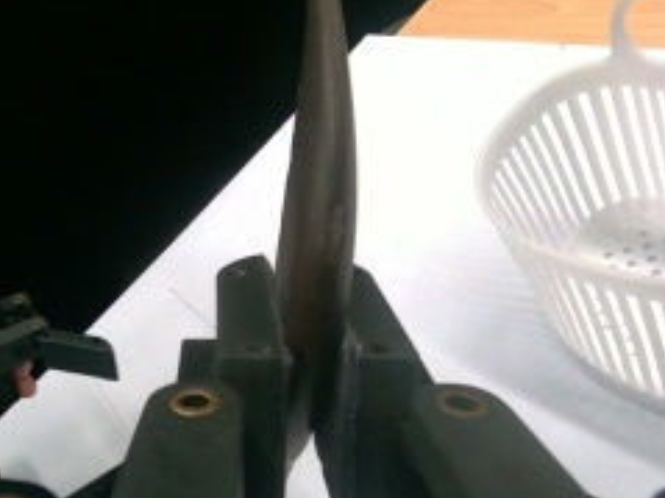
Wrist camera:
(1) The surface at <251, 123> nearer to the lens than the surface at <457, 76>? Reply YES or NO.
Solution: NO
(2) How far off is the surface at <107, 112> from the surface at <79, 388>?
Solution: 27.8 inches
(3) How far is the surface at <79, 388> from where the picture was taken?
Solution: 18.0 inches
